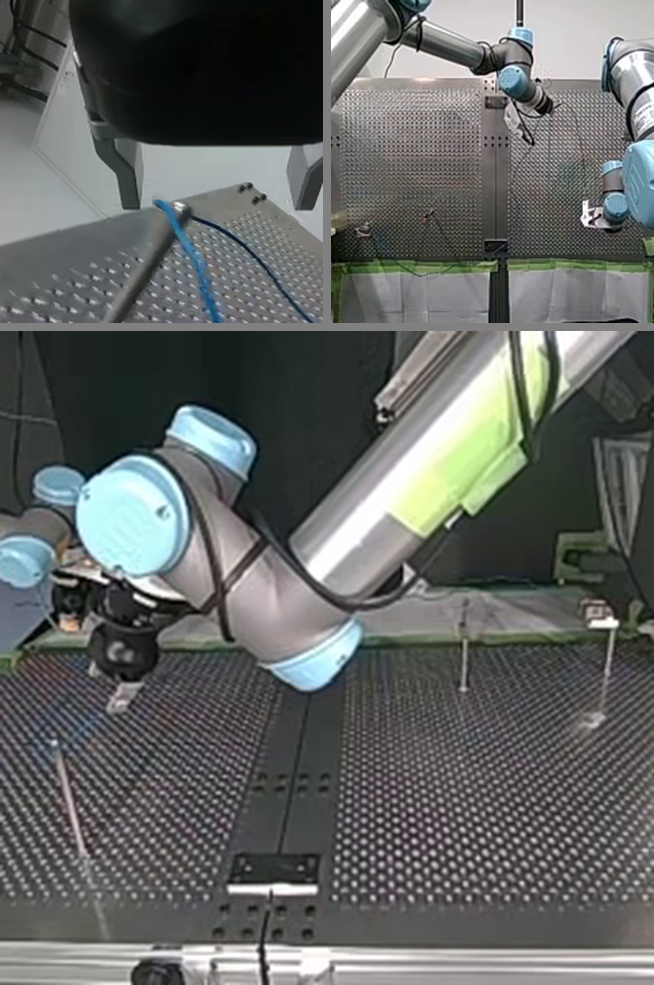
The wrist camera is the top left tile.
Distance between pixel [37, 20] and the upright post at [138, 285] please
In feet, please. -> ~6.3 feet
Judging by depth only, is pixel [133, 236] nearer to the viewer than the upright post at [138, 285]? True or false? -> false
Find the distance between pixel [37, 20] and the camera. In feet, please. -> ~6.5 feet
